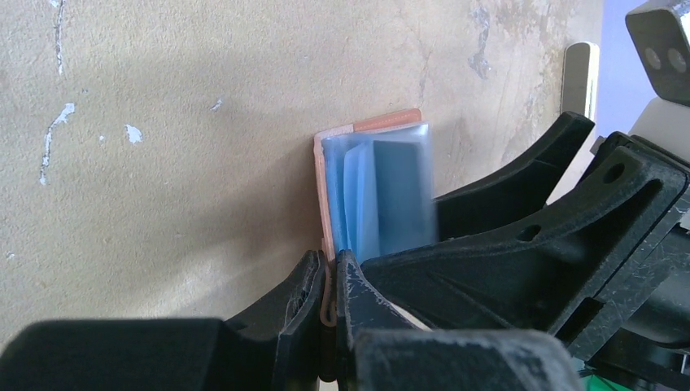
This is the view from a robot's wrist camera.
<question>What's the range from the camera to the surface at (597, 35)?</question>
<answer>Its depth is about 49.6 centimeters.</answer>
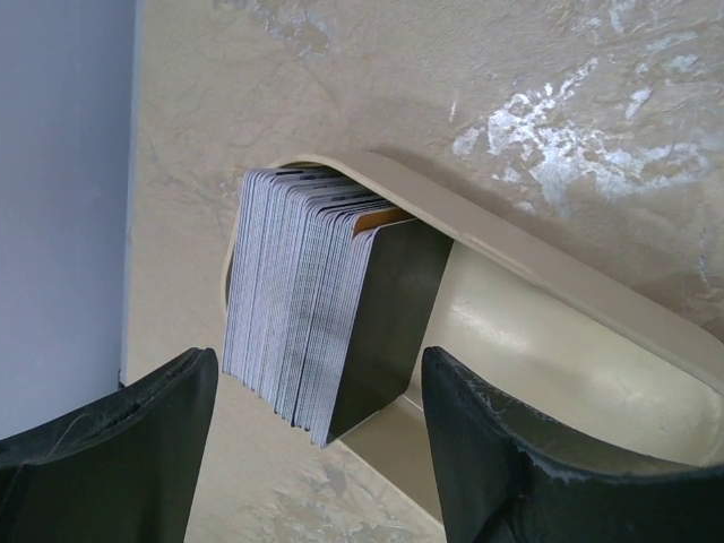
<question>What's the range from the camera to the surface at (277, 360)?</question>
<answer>Its depth is about 17.6 centimeters.</answer>
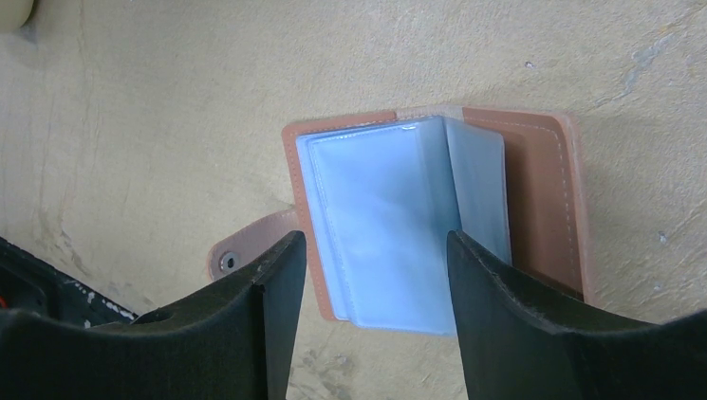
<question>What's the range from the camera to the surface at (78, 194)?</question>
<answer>Its depth is about 29.9 centimeters.</answer>
